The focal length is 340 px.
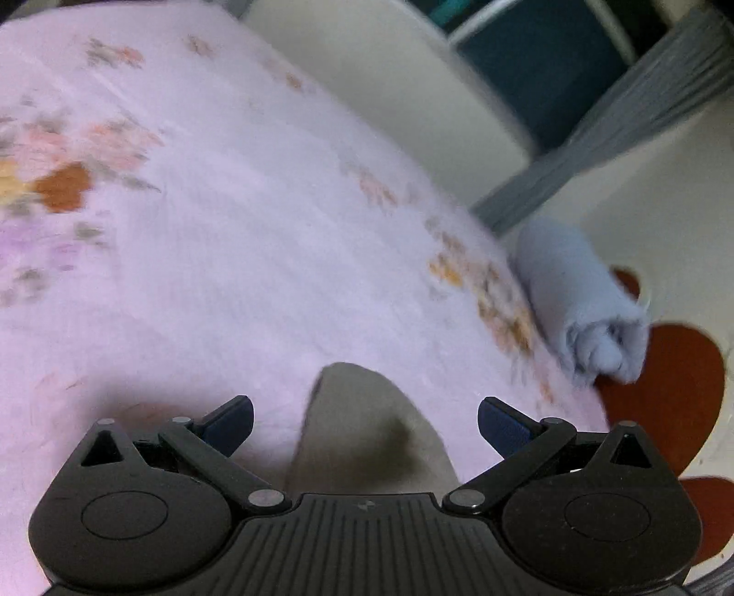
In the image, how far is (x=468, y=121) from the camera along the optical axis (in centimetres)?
139.2

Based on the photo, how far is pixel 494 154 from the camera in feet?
4.948

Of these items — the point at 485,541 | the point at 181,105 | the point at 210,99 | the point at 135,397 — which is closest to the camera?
the point at 485,541

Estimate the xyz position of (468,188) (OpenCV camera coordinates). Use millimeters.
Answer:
(513, -678, 1637)

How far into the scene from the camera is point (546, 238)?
3.624 ft

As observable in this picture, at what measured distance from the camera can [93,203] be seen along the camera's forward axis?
7.42 inches

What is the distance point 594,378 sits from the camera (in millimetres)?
1068

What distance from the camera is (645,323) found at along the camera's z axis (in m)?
0.816

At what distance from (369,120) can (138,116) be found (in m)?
1.328

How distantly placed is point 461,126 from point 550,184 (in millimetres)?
546

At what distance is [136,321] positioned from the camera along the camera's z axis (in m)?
0.179

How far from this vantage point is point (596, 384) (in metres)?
1.153

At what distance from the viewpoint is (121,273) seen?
0.607 ft

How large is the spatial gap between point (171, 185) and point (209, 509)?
0.299m

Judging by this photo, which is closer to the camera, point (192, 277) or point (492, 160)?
point (192, 277)

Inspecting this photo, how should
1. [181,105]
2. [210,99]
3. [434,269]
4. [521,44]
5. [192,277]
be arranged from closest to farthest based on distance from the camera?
[192,277] → [181,105] → [210,99] → [434,269] → [521,44]

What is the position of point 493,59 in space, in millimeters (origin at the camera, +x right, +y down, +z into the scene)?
(590, -1237, 1209)

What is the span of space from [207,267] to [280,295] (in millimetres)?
67

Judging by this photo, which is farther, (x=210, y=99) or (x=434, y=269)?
(x=434, y=269)

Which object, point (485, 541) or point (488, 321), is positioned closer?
point (485, 541)

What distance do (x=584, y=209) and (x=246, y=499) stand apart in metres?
2.172

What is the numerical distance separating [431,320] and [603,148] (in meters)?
1.669

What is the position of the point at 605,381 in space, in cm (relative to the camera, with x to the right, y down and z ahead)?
(94.8, 24.9, 112.9)
